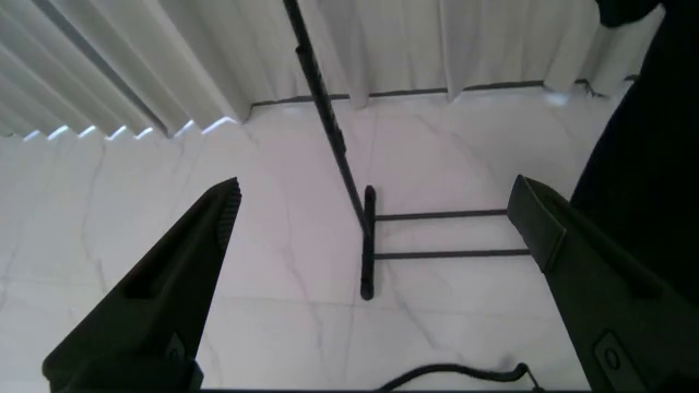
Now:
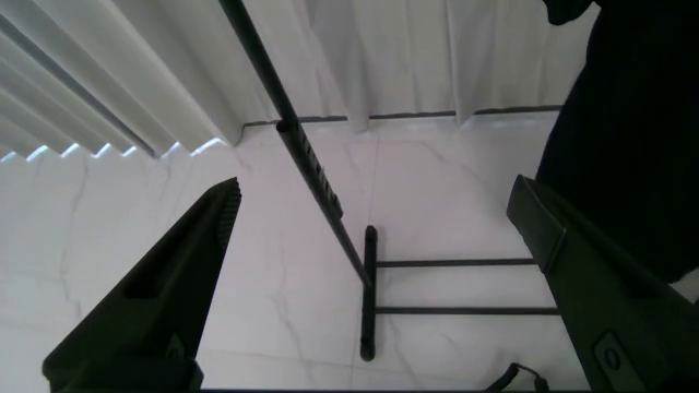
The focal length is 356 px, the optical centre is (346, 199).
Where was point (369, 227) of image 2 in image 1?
[368, 187]
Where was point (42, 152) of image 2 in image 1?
[62, 132]
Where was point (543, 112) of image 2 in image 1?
[525, 88]
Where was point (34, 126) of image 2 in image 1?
[56, 106]
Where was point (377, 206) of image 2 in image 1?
[375, 170]
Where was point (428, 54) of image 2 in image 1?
[421, 33]
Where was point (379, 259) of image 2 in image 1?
[377, 213]
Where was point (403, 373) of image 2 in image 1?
[400, 309]
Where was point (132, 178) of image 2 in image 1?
[148, 154]
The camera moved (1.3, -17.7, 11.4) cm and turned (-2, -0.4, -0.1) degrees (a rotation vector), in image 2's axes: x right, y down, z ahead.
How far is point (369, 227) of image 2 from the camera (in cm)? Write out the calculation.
Match in image 1: (368, 187)
Lens distortion: small
Corrected for the turn = (368, 187) rotated by (2, 0.4, 0.1) degrees = (371, 175)
Shift in y = 175 - 227 = -52 px
Pixels from centre = 175 - 199 = -24 px
Depth = (focal length × move down - pixels from centre × move ahead) / shift = (356 × (-17.7) - (-24) × 11.4) / (-52) = (-6301.2 - (-273.6)) / (-52) = -6027.6 / (-52) = 115.9 cm
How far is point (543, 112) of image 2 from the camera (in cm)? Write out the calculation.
Match in image 1: (525, 88)
Lens distortion: small
Corrected for the turn = (525, 88) rotated by (2, 0.4, 0.1) degrees = (530, 74)
Shift in y = 74 - 112 = -38 px
Pixels from centre = 74 - 199 = -125 px
Depth = (focal length × move down - pixels from centre × move ahead) / shift = (356 × (-17.7) - (-125) × 11.4) / (-38) = (-6301.2 - (-1425)) / (-38) = -4876.2 / (-38) = 128.3 cm
